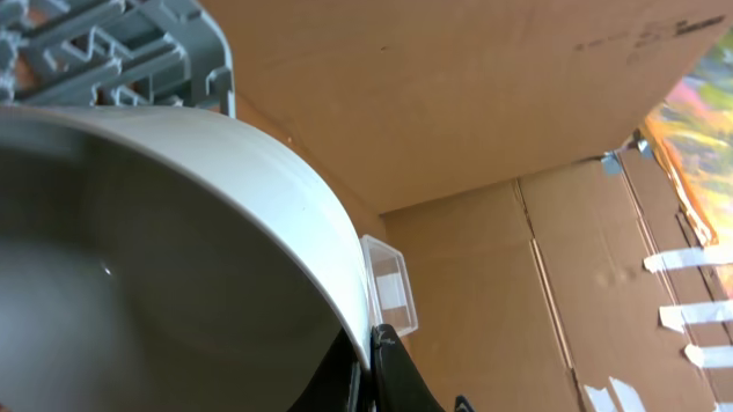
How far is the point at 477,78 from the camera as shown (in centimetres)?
64.1

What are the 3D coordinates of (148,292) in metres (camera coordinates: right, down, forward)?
(-0.078, 0.031, 0.133)

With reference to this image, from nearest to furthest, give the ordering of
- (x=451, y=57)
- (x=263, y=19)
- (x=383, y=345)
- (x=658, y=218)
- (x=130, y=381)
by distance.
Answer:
(x=383, y=345), (x=130, y=381), (x=263, y=19), (x=451, y=57), (x=658, y=218)

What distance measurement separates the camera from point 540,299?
3.811 feet

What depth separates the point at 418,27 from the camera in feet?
1.660

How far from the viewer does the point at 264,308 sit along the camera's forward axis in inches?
5.25

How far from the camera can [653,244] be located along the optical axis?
1106 mm

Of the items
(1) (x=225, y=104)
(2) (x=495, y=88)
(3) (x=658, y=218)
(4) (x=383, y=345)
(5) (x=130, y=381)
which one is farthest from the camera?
(3) (x=658, y=218)

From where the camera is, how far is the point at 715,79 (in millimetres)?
1173

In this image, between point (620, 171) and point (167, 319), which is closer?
point (167, 319)

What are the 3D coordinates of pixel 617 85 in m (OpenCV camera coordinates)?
(0.504, -0.242, 0.746)

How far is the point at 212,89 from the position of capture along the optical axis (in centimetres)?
35.1

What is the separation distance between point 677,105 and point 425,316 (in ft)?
3.450

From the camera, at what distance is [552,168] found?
3.881 ft

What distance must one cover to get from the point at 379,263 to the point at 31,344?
86.5 cm

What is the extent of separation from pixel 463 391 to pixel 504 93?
35.92 inches

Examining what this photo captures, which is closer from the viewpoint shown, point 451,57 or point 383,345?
point 383,345

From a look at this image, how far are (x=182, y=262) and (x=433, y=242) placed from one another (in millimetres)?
1200

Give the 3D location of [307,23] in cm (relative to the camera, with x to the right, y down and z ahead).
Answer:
(-7.4, -22.8, 47.0)

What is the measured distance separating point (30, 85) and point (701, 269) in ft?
4.771

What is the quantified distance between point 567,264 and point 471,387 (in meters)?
0.484

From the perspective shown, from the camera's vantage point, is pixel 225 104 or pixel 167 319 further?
pixel 225 104

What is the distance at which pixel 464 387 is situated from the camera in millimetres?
1161
